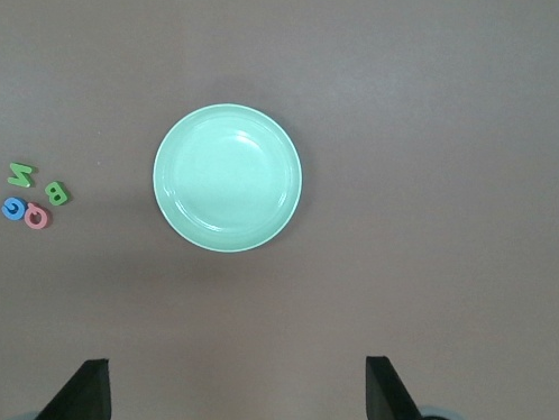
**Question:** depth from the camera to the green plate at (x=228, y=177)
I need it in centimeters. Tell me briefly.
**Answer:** Close to 59.8 centimeters.

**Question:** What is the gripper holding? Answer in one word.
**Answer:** Nothing

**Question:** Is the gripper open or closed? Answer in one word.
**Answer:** Open

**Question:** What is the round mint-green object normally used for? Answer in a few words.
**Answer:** Serving food

